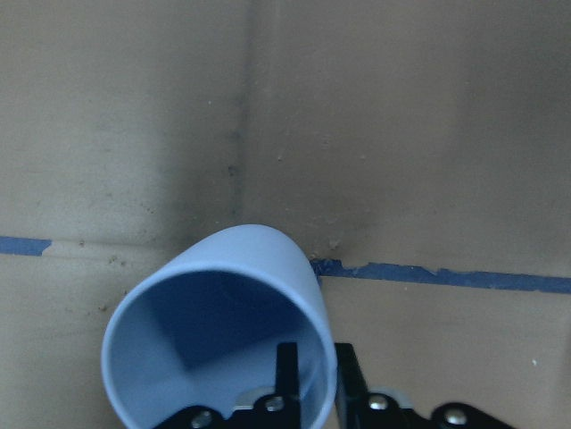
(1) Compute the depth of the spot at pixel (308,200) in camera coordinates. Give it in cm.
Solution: 23.4
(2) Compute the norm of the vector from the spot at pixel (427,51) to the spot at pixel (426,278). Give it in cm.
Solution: 12.7
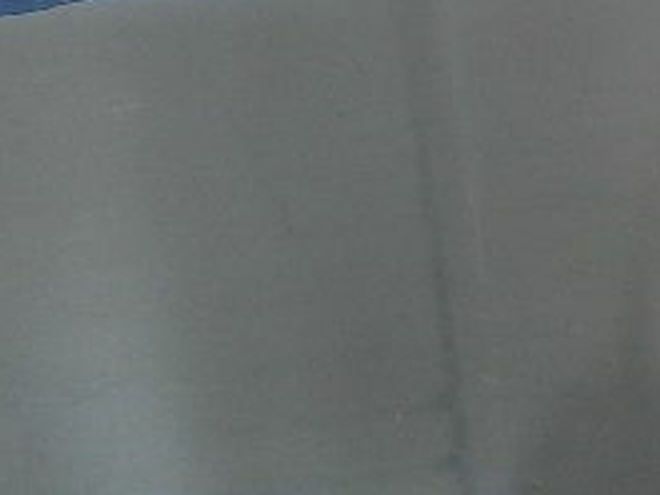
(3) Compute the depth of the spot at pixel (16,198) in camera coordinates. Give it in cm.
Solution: 39.4
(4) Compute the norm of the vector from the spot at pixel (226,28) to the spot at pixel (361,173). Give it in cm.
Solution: 6.3
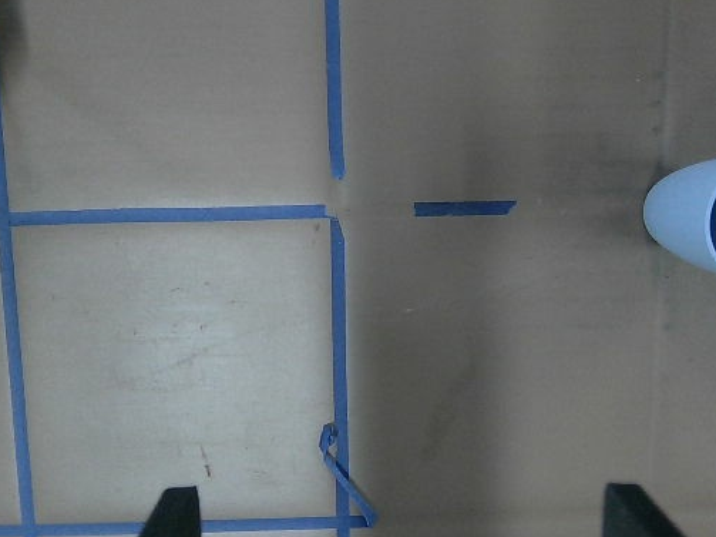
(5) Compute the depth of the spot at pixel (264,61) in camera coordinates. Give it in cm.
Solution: 45.7
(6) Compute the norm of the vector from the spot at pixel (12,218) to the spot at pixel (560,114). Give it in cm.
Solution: 39.9
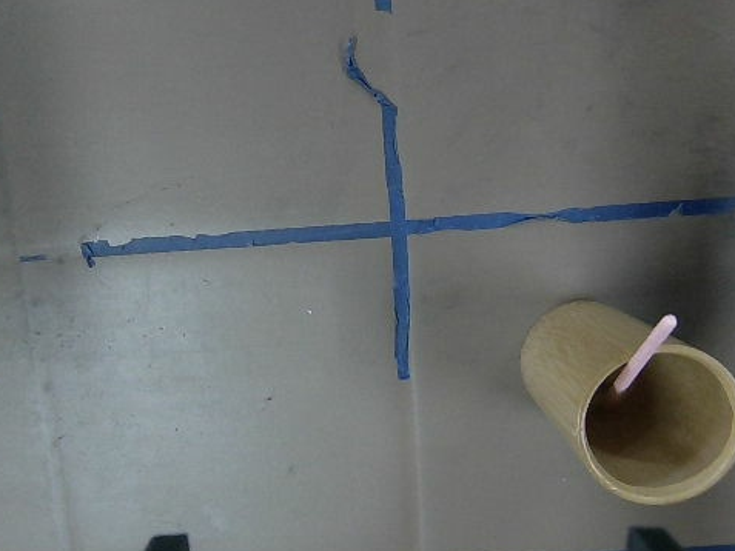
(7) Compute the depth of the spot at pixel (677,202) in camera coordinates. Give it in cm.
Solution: 45.7
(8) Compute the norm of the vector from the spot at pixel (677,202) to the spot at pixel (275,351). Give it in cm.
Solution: 27.7
